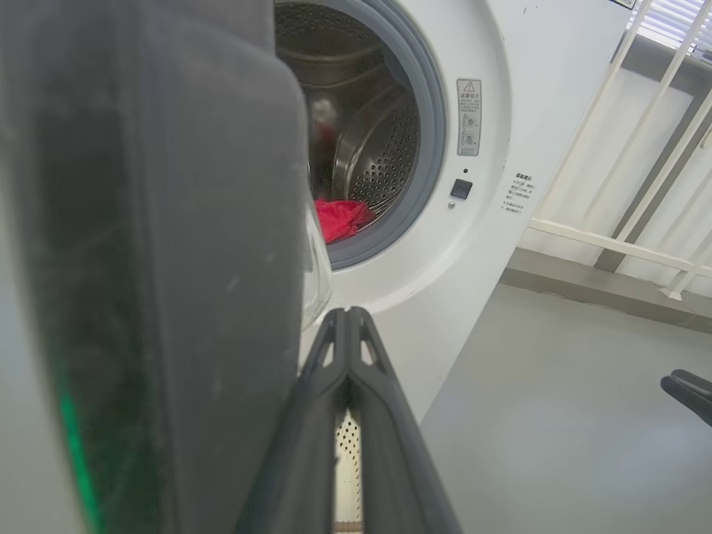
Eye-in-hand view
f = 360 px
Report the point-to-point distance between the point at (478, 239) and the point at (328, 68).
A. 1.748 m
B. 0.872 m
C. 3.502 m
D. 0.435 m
D.

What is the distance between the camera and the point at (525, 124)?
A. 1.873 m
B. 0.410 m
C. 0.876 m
B.

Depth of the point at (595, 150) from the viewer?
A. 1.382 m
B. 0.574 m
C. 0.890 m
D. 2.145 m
A.

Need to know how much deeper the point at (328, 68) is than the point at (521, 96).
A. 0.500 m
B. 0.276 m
B.

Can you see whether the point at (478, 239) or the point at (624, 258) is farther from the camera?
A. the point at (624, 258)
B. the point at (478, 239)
A.

